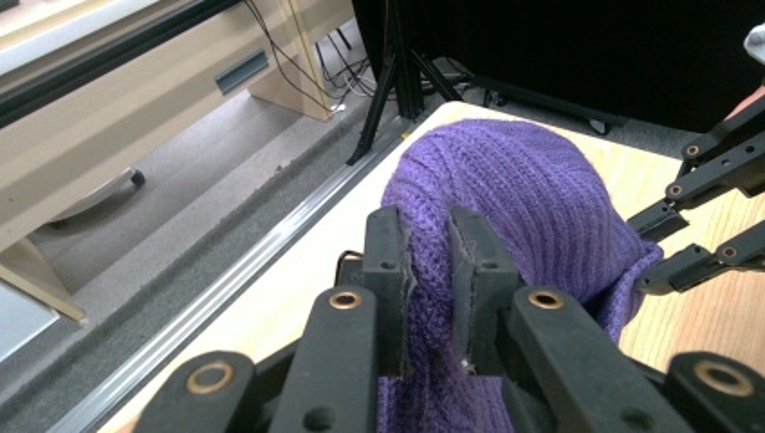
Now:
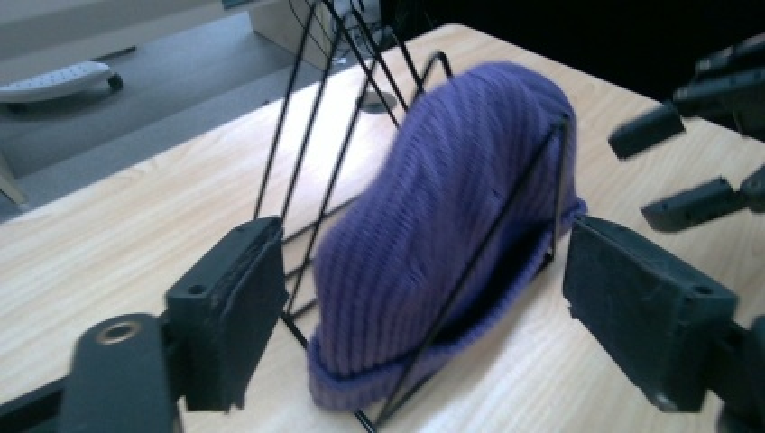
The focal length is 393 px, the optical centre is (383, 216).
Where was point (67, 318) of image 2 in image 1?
out of view
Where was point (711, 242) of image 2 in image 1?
[764, 330]
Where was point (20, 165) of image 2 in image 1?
[72, 280]
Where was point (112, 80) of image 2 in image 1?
[135, 177]
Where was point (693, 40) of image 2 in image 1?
[690, 24]
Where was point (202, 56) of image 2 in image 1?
[210, 133]
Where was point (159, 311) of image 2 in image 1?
out of view
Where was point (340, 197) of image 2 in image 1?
hidden
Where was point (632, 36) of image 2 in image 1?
[625, 31]
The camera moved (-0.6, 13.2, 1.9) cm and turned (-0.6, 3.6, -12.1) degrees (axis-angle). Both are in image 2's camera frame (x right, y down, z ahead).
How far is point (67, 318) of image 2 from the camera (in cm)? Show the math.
Same point in image 1: out of view, so can't triangulate
Depth by eye ~ 27.9 cm
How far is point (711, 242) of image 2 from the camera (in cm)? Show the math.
Same point in image 1: (764, 330)
Lens distortion: small
Without the rotation = (764, 330) rotated by (0.6, -3.6, 12.1) degrees = (688, 390)
Shift in y = 390 - 242 = 148 px
Pixels from centre = 390 - 216 = 174 px
Depth = (focal length * move down - pixels from centre * move ahead) / shift = (393 * 13.2 - 174 * 1.9) / 148 = (5187.6 - 330.6) / 148 = 4857 / 148 = 32.8 cm
